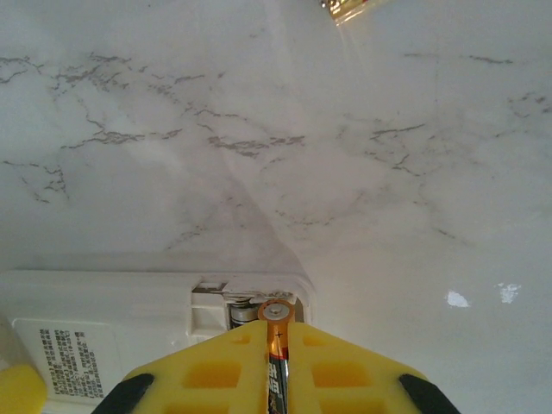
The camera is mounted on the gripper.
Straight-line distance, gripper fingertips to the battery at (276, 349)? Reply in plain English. Measured at the fingertips, my distance to the battery at (276, 349) is 4 millimeters.
